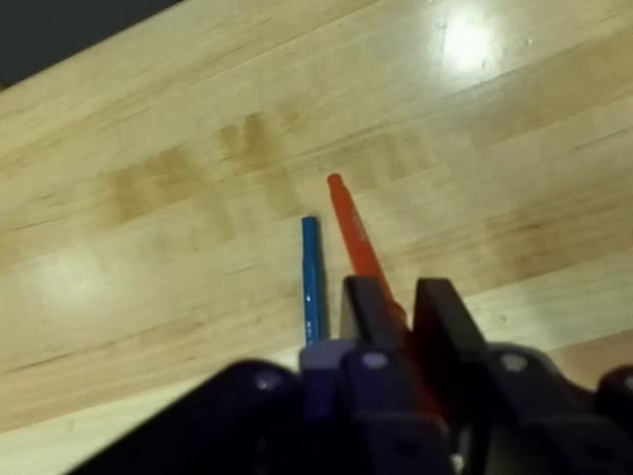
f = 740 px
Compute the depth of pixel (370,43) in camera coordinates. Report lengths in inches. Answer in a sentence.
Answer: Pixel (370,43) has a depth from the camera of 13 inches.
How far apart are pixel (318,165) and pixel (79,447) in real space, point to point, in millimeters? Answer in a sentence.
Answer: As the crow flies, pixel (318,165) to pixel (79,447) is 168 millimeters.
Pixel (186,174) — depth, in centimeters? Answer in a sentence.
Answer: Looking through the camera, pixel (186,174) is about 34 centimeters away.
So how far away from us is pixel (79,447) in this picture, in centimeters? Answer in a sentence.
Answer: The z-distance from the camera to pixel (79,447) is 33 centimeters.
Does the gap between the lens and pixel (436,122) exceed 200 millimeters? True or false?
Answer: true
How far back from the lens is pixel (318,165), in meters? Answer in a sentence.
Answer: Looking through the camera, pixel (318,165) is about 0.32 meters away.
